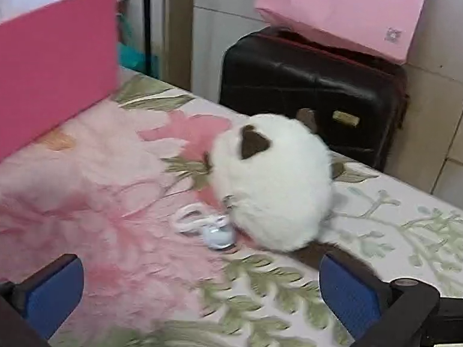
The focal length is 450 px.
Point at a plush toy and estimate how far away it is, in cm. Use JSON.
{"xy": [271, 171], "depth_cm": 25.7}
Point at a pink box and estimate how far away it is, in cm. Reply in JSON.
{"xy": [41, 57], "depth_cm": 32.6}
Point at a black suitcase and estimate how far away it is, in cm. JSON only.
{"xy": [275, 71], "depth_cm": 82.4}
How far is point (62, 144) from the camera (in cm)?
35.7
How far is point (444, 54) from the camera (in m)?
0.830
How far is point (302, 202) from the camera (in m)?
0.255
